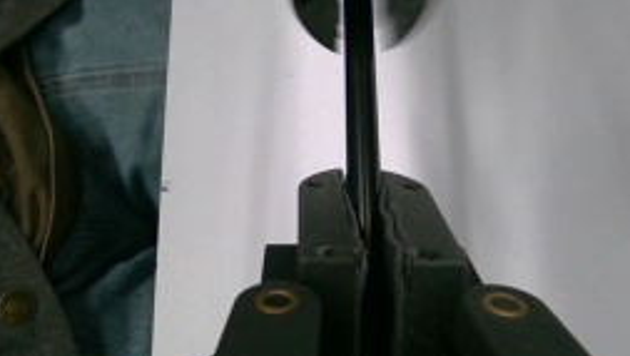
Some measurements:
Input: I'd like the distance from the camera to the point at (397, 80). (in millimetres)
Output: 186
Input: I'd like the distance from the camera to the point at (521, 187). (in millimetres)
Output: 173
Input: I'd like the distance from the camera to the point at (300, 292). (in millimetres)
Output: 71
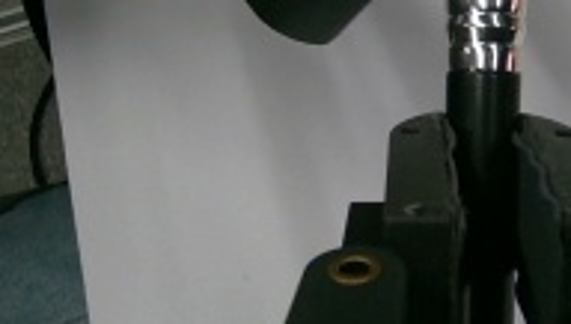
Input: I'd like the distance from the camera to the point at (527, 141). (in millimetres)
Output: 84
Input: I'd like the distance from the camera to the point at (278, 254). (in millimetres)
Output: 197
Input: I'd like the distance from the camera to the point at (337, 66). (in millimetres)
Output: 224
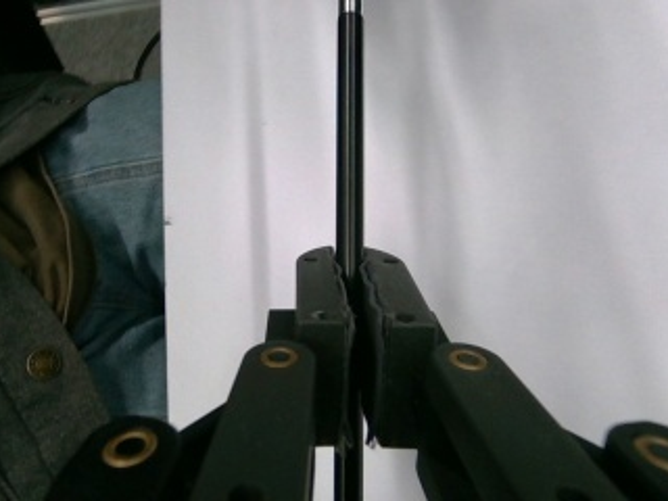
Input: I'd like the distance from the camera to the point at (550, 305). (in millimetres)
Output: 165
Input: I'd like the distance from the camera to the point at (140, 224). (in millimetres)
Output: 301
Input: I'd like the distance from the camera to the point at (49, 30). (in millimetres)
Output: 1029
